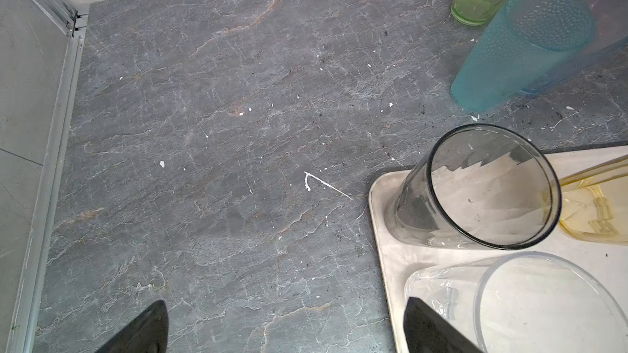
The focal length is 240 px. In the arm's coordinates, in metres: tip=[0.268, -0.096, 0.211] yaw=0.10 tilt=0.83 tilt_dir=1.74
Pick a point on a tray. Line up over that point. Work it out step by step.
Tray: at (396, 269)
Going straight down, the gripper lands at: (297, 290)
Error right in the image ≈ 0.115 m
Error up in the image ≈ 0.021 m
Image right, in the arm's axes = (cos(yaw), sin(yaw)) = (cos(0.10), sin(0.10)) = (0.995, 0.100)
Image up, in the arm's axes = (-sin(yaw), cos(yaw)) = (-0.100, 0.995)
Move = error right * image right + error up * image up = 0.115 * (0.995, 0.100) + 0.021 * (-0.100, 0.995) = (0.112, 0.032) m
Goal = tip + move = (0.268, -0.096) + (0.112, 0.032) = (0.380, -0.064) m
Distance to move = sqrt(0.112^2 + 0.032^2) = 0.116 m
Lined up before the move (within 0.02 m)? 0.116 >= 0.02, so no
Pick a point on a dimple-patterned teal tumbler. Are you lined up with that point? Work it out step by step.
Dimple-patterned teal tumbler: at (538, 30)
Going straight down, the gripper lands at: (297, 290)
Error right in the image ≈ 0.242 m
Error up in the image ≈ 0.219 m
Image right, in the arm's axes = (cos(yaw), sin(yaw)) = (cos(0.10), sin(0.10)) = (0.995, 0.100)
Image up, in the arm's axes = (-sin(yaw), cos(yaw)) = (-0.100, 0.995)
Move = error right * image right + error up * image up = 0.242 * (0.995, 0.100) + 0.219 * (-0.100, 0.995) = (0.219, 0.242) m
Goal = tip + move = (0.268, -0.096) + (0.219, 0.242) = (0.487, 0.146) m
Distance to move = sqrt(0.219^2 + 0.242^2) = 0.326 m
Lined up (within 0.02 m)? 0.326 >= 0.02, so no
